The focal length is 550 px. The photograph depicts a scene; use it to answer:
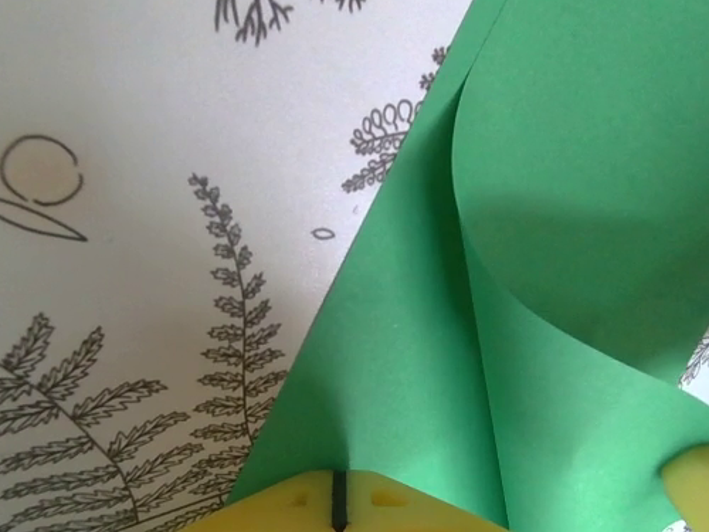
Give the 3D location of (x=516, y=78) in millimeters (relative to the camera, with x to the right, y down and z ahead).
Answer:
(23, -26, 79)

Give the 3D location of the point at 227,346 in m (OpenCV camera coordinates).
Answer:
(-0.017, 0.011, 0.072)

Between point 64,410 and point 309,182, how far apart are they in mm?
41

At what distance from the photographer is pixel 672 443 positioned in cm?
8.6

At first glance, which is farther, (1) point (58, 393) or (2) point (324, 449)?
(2) point (324, 449)

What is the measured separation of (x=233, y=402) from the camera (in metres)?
0.08

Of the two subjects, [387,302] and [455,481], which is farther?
[455,481]

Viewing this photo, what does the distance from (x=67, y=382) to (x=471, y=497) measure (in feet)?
0.26

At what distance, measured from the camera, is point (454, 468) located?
103mm

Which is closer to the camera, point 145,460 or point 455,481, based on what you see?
point 145,460

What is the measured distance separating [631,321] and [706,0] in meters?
0.06

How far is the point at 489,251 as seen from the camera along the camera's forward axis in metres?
0.09

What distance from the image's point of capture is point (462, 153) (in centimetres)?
7.9

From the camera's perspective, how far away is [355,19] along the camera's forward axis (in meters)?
0.07

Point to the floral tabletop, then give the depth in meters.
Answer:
[82, 124], 0.055 meters

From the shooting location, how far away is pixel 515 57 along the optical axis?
0.256ft

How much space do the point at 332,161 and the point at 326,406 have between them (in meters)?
0.04

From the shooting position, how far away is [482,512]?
4.43 inches
